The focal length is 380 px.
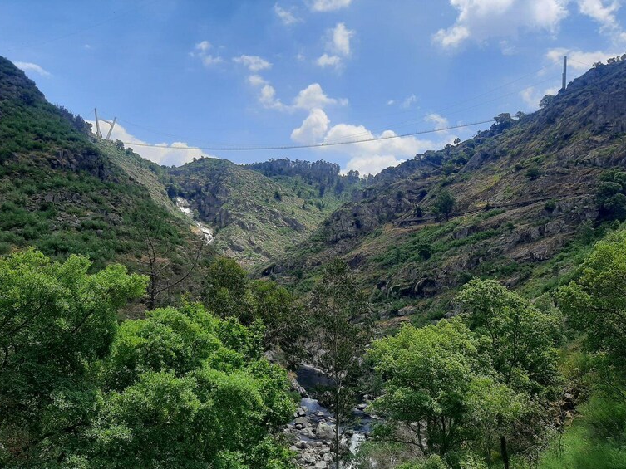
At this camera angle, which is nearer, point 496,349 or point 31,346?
point 31,346

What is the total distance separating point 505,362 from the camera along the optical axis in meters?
22.0

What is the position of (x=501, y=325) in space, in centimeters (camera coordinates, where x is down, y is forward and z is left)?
(533, 2206, -1099)

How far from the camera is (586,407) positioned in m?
20.1

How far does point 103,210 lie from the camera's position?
2717 inches

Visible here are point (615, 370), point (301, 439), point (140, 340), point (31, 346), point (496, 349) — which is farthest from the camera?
point (301, 439)

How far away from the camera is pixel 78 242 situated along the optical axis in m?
52.5

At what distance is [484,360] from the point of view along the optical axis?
69.1ft

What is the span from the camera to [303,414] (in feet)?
140

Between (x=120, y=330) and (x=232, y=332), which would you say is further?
(x=232, y=332)

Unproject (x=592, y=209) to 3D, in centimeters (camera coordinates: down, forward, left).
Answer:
(-494, 7551, -5559)

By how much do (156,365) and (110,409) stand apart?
235 centimetres

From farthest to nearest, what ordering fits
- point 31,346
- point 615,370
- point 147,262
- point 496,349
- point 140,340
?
point 147,262
point 496,349
point 615,370
point 140,340
point 31,346

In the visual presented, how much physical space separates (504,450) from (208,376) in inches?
607

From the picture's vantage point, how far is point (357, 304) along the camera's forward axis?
28.3m

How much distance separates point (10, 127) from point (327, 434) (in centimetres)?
8458

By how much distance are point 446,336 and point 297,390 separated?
106 feet

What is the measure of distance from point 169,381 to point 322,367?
1851 cm

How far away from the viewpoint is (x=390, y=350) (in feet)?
69.6

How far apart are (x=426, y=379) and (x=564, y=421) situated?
1082cm

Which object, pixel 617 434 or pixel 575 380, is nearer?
pixel 617 434

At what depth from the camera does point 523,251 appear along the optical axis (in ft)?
255

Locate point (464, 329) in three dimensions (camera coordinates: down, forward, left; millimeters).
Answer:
(5953, 23542, -9401)
